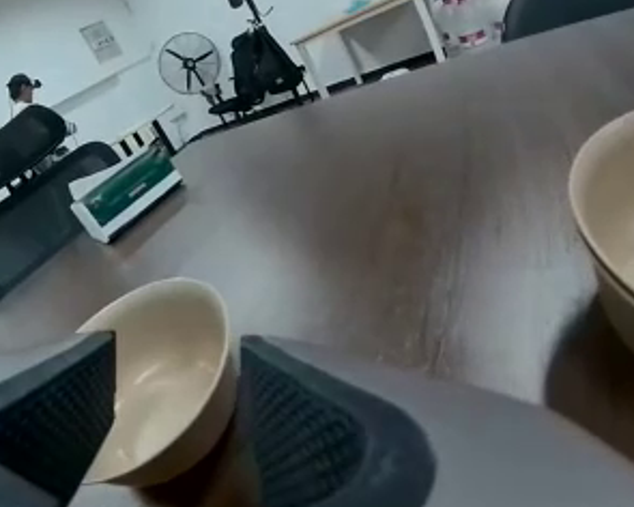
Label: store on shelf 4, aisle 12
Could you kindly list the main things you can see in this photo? Cream bowls, table, green and white box, chairs, fan, backpack, person
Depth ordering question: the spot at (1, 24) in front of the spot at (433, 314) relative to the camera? Nope.
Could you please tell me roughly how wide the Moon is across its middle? About 3,474 kilometres
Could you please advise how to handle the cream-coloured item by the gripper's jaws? Hold the rim gently and keep it steady
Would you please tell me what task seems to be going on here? A gripper seems to be about to pick up a cream-coloured bowl from the table.
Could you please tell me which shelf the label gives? The label says it should go on shelf 4.
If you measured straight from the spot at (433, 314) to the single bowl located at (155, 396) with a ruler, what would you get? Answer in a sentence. The distance separating the spot at (433, 314) and the single bowl located at (155, 396) is roughly 15.1 centimetres.
